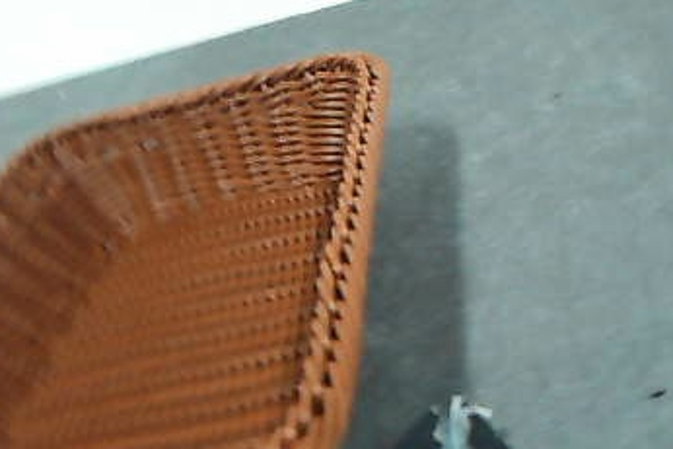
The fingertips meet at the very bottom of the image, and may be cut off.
How much left-right adjustment before the fingers are lined up with the wicker basket at (102,397)?
[A] 14cm left
[B] 14cm right
Answer: [A]
camera to the wicker basket at (102,397) distance pls
[A] 87cm
[B] 23cm
[C] 55cm
[D] 35cm
Answer: [D]
